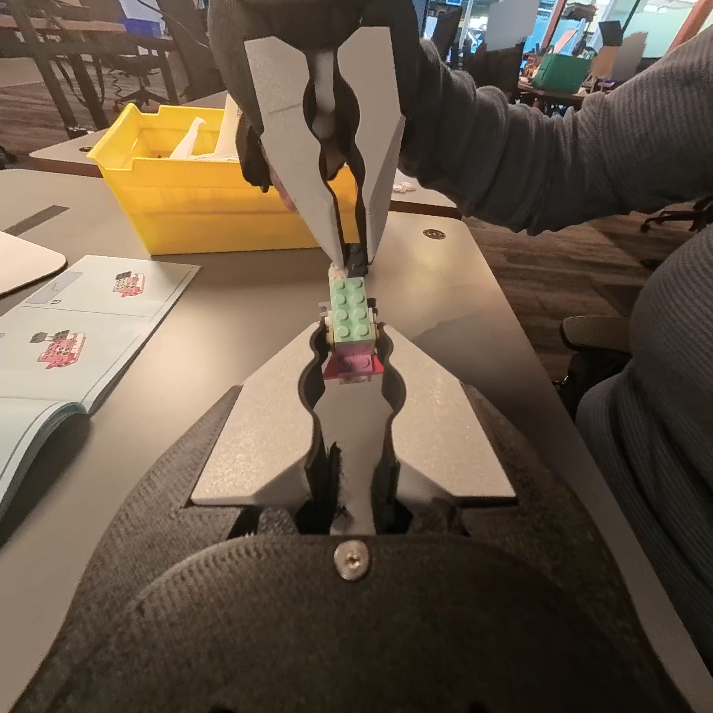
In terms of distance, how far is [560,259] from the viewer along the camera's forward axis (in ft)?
6.724

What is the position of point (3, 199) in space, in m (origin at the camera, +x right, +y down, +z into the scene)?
(-0.474, -0.211, 0.402)

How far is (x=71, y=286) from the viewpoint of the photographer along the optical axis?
11.51 inches

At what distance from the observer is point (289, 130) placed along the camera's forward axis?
12.7 centimetres

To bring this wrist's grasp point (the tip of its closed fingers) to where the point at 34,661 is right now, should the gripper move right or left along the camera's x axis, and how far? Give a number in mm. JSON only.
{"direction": "left", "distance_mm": 134}

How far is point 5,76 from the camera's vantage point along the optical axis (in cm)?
371.7

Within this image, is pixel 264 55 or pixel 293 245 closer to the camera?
pixel 264 55

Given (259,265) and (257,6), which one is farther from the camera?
(259,265)

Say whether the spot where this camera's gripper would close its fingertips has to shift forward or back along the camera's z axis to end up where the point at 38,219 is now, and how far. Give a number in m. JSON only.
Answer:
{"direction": "forward", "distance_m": 0.224}

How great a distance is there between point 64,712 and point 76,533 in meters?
0.170

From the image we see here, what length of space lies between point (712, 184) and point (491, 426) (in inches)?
13.12

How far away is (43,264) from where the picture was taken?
0.306m

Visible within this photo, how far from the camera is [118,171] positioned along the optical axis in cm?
27.1

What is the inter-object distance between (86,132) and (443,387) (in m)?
0.923

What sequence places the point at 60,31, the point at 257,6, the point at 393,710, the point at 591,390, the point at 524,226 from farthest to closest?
the point at 60,31, the point at 591,390, the point at 524,226, the point at 257,6, the point at 393,710

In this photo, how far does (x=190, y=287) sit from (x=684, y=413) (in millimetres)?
424

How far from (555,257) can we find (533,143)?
2.230 metres

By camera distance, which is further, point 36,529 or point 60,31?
point 60,31

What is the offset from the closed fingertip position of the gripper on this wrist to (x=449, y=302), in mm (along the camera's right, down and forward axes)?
(106, -46, 189)

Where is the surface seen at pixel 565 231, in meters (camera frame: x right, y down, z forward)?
(1.677, -1.002, 2.406)

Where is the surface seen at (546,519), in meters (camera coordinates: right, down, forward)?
(0.038, 0.033, 0.060)

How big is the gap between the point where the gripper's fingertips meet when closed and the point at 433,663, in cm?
12.6

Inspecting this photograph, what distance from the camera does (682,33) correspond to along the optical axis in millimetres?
3949

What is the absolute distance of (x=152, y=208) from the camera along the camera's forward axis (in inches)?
11.96

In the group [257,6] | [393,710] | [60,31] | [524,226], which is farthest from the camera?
[60,31]

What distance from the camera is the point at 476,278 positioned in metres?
0.386

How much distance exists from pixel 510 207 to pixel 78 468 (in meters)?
0.392
